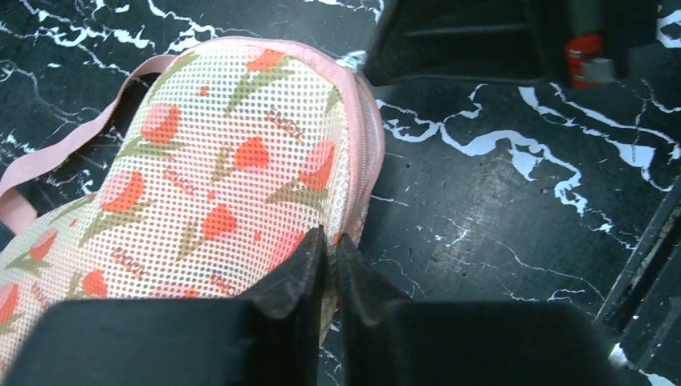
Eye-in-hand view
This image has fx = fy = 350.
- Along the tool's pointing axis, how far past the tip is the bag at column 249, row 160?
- Around 4.4 cm forward.
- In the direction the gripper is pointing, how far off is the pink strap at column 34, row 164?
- 9.9 cm forward.
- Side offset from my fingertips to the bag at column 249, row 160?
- Something like 4.1 cm to the left.
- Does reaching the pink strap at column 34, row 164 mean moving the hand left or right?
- The answer is left.
